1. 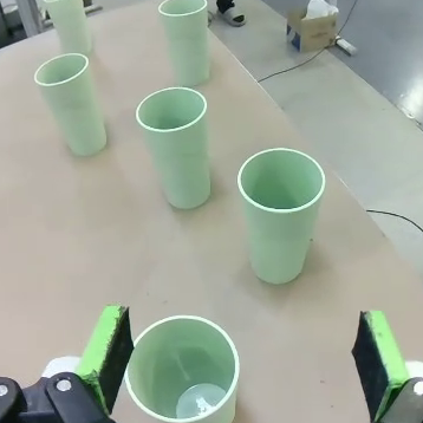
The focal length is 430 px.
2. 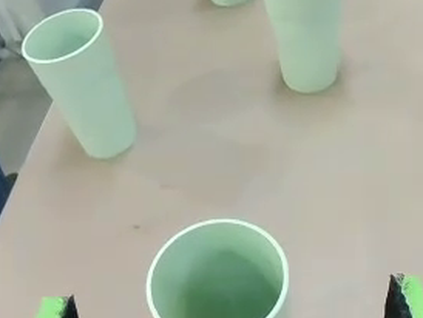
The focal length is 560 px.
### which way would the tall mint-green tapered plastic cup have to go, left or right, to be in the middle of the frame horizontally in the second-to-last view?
left

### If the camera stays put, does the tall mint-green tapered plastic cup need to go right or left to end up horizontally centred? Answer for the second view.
right

